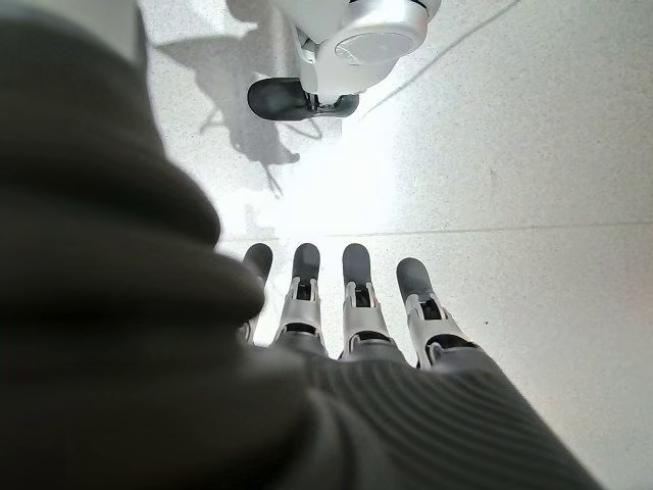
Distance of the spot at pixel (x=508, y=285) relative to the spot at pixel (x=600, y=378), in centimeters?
27.2
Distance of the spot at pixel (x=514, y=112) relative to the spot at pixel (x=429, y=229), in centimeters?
22.9
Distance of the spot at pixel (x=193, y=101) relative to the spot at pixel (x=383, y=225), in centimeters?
41.2
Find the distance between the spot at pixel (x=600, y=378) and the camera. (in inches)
22.7
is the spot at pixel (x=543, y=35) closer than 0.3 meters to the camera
No
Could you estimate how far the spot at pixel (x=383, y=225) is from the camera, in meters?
0.568
